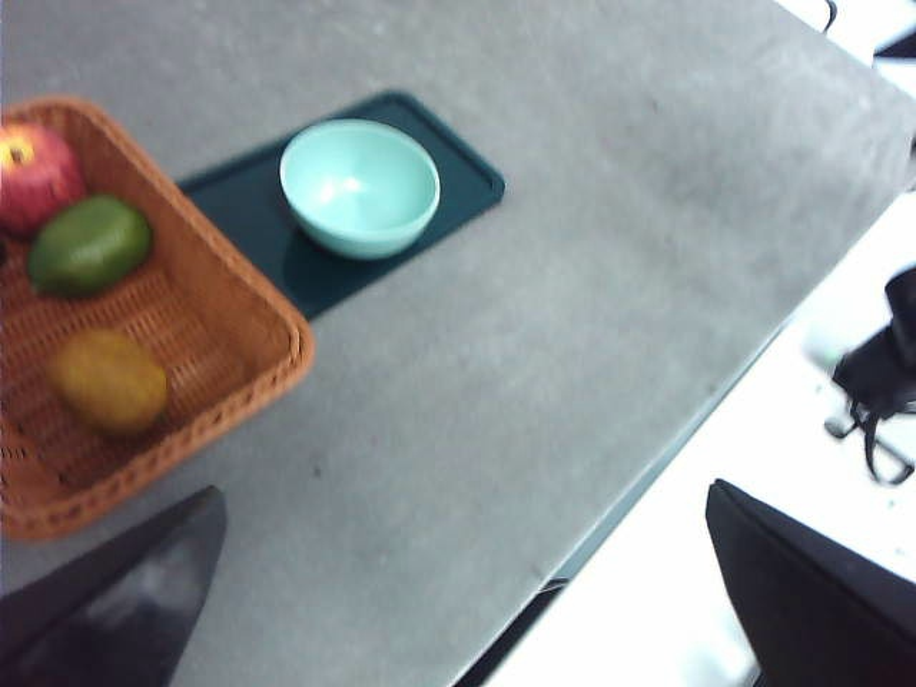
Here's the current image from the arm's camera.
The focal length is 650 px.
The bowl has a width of 11.8cm.
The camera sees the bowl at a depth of 55.2cm.
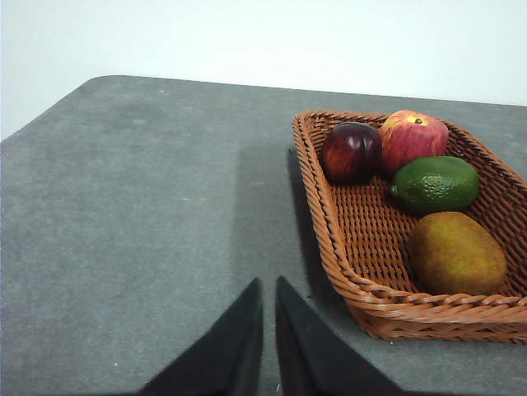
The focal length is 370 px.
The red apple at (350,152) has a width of 6.0cm.
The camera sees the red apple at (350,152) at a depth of 36.6cm.
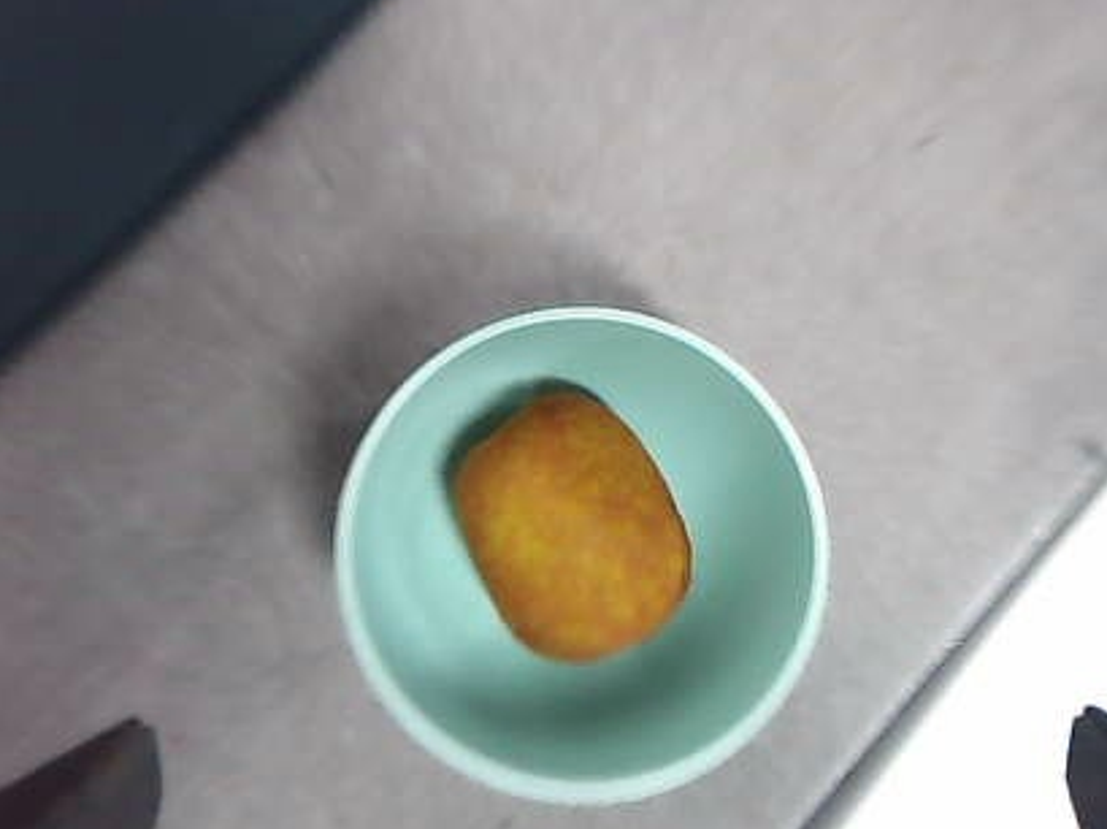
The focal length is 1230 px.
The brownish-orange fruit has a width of 5.4cm.
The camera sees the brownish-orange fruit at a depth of 31.3cm.
